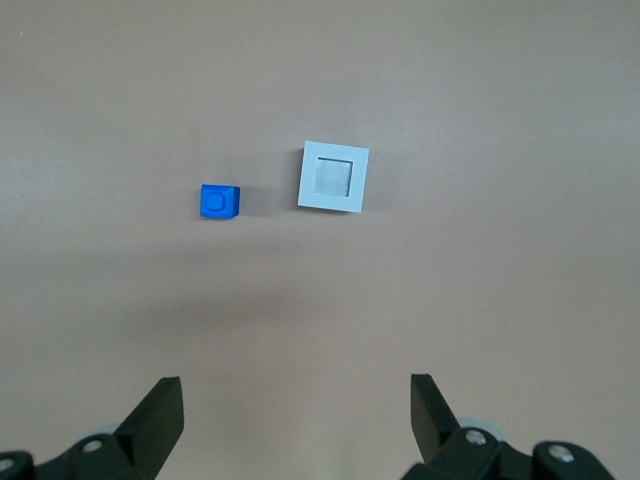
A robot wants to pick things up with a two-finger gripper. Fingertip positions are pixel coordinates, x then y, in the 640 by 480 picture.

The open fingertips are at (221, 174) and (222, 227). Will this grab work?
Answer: Yes

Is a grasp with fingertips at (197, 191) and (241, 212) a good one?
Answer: Yes

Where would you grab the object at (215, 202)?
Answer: [[196, 200], [242, 202]]

